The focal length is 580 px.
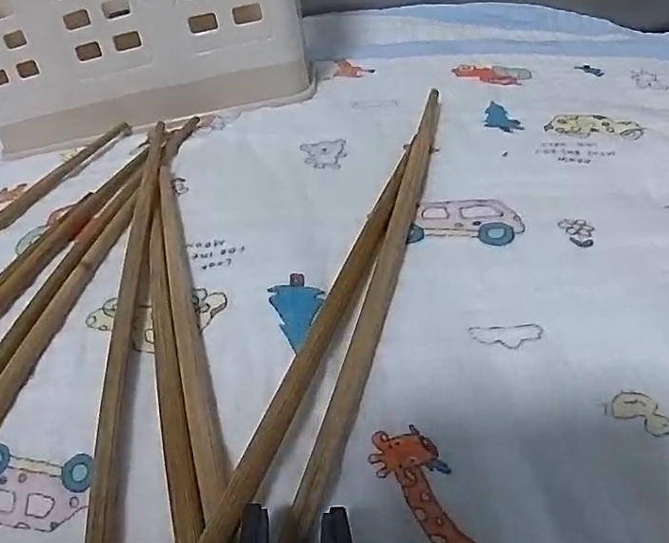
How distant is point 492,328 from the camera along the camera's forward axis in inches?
6.62

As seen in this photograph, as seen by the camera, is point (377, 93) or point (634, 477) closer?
point (634, 477)

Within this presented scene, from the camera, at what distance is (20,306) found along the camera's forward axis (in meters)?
0.202

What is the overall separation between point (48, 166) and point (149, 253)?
133 millimetres

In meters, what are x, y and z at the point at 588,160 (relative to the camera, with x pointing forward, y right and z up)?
(0.236, 0.111, 0.052)

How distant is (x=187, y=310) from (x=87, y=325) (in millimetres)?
40

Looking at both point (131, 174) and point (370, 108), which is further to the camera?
point (370, 108)

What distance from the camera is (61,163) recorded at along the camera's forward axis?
29.1 centimetres

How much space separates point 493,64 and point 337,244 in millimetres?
192

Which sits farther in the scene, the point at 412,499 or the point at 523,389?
the point at 523,389

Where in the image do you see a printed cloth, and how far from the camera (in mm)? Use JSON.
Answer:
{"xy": [620, 323], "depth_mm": 165}

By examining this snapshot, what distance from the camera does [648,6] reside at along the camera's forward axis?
393 millimetres

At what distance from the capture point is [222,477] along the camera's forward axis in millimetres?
134

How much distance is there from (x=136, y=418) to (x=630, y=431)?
0.137 meters

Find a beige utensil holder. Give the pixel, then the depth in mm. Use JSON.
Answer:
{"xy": [121, 12], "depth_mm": 256}

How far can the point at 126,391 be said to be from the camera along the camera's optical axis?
0.530 ft

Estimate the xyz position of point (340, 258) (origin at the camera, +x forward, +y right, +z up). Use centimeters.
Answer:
(19.7, 0.2, 0.4)

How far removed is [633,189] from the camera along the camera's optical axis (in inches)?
8.60

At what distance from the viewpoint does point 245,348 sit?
169mm
